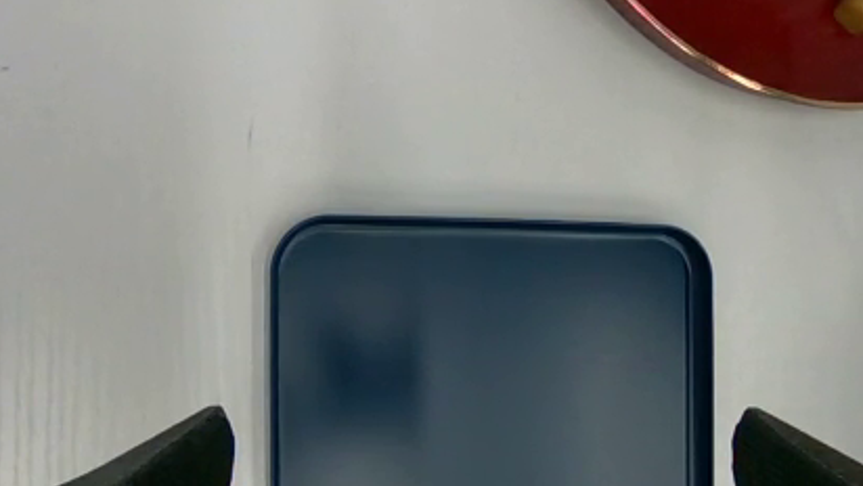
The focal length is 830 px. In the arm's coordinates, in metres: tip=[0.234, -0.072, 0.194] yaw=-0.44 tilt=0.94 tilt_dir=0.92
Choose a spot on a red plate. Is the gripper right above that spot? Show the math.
Red plate: pixel (746, 19)
Spot straight below the gripper: (359, 387)
Offset right in the picture ~ 0.169 m
Offset up in the picture ~ 0.164 m
Picture right, in the arm's axes = (cos(yaw), sin(yaw)) = (cos(-0.44), sin(-0.44)) = (0.905, -0.426)
Picture up, in the arm's axes = (-sin(yaw), cos(yaw)) = (0.426, 0.905)
Move = offset right * picture right + offset up * picture up = 0.169 * (0.905, -0.426) + 0.164 * (0.426, 0.905) = (0.223, 0.076) m
Goal = tip + move = (0.234, -0.072) + (0.223, 0.076) = (0.457, 0.004) m
Distance to move = sqrt(0.223**2 + 0.076**2) = 0.236 m
Lined up (within 0.02 m)? 0.236 >= 0.02, so no
